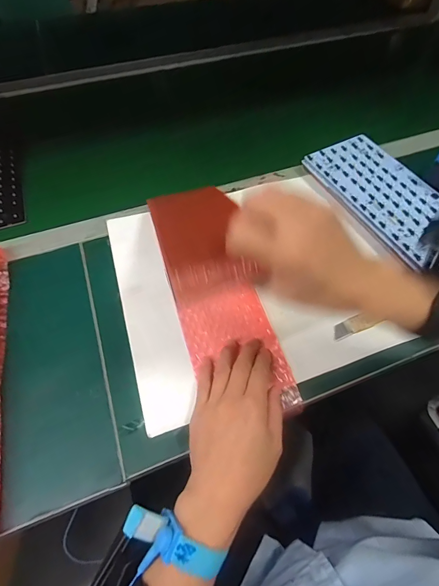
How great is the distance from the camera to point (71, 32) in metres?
0.89

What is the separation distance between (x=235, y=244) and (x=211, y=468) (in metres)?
0.19

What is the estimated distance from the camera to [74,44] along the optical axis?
0.89 metres

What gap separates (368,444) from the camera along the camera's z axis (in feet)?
1.99

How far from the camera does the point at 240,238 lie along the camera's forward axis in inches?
9.58

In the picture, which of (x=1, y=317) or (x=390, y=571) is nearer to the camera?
(x=390, y=571)

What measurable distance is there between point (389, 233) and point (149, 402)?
0.36 metres

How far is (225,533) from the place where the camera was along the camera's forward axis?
0.885ft

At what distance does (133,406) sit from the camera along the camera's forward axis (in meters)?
0.36

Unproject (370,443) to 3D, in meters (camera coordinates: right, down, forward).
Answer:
(0.268, 0.263, 0.603)

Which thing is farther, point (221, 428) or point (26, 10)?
point (26, 10)

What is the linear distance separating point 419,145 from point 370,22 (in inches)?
24.79

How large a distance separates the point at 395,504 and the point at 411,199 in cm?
49.3

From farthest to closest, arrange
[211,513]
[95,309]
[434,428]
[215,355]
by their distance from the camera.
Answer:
1. [434,428]
2. [95,309]
3. [215,355]
4. [211,513]

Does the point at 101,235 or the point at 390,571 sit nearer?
the point at 390,571

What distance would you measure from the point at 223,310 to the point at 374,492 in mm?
447

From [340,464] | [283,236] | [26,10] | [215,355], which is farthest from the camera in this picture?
[26,10]

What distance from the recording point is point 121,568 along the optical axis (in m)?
0.28

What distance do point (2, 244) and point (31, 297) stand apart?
0.08 meters

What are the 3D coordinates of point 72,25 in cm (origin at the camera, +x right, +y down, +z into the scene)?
(-37.3, -68.7, 88.2)

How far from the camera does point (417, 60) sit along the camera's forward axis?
101.9cm

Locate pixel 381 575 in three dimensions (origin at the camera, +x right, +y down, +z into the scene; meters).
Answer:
(0.121, 0.209, 0.257)

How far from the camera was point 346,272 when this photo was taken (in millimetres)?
246
